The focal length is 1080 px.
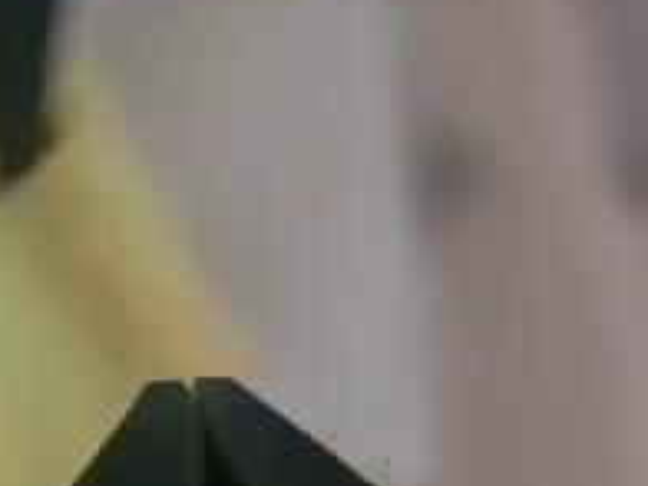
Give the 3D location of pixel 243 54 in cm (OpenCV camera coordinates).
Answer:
(-1.7, -3.7, 21.4)

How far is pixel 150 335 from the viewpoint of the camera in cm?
17.8

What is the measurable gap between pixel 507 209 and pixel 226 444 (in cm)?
13.5

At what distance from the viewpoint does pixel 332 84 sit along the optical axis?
21.7 centimetres

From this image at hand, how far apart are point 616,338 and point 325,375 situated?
0.056 m

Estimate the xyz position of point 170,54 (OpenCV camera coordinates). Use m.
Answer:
(-0.030, -0.037, 0.208)

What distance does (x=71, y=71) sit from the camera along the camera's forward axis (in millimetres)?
199

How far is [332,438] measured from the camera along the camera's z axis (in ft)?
0.594

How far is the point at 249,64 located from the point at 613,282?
0.079 m

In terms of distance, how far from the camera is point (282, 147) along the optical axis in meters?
0.206

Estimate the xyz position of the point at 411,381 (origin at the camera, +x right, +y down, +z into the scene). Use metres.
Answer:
(0.014, 0.024, 0.191)

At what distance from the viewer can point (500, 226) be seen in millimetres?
213

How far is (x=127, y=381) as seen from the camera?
0.567ft

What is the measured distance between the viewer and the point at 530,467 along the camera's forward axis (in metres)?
0.191

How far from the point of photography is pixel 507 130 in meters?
0.225
